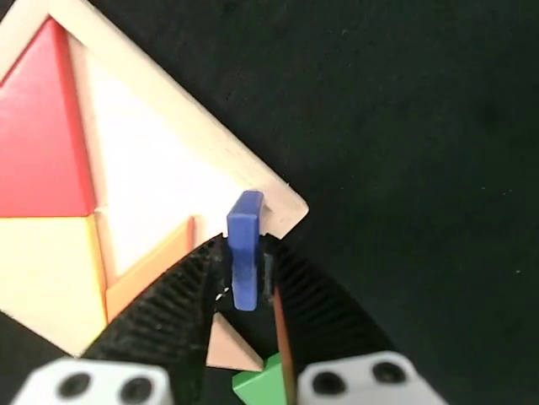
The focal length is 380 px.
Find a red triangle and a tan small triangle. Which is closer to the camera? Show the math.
Red triangle: at (45, 177), depth ≈ 14.4 cm
Tan small triangle: at (229, 350), depth ≈ 17.0 cm
Compare the depths: 14.4 < 17.0
Closer: red triangle
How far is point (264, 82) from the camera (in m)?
0.144
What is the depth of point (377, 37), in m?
0.140
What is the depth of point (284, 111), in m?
0.147
